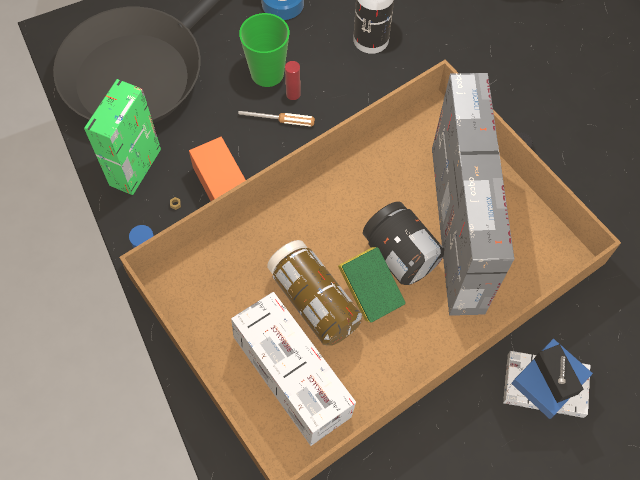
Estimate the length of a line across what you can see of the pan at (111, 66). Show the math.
Actual size ≈ 24.0 cm
Edges: (53, 72), (200, 59)
Size in the image = √((200 - 53)² + (72 - 59)²) = 148 px
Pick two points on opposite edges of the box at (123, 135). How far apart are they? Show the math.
Actual size ≈ 12.7 cm
Edges: (103, 169), (145, 100)
Size in the image = √((145 - 103)² + (169 - 100)²) = 81 px
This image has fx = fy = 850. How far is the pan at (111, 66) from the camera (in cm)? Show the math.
Depth = focal length · actual size / size in the image = 850 · 24.0 / 148 = 137.8 cm
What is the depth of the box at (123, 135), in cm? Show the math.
Depth = focal length · actual size / size in the image = 850 · 12.7 / 81 = 133.3 cm
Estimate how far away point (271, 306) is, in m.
1.18
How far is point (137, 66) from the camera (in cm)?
143.7
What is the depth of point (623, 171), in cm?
136.1
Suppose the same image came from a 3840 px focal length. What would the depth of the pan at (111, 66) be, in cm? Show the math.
Depth = focal length · actual size / size in the image = 3840 · 24.0 / 148 = 622.7 cm
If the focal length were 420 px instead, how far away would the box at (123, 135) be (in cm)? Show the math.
Depth = focal length · actual size / size in the image = 420 · 12.7 / 81 = 65.9 cm
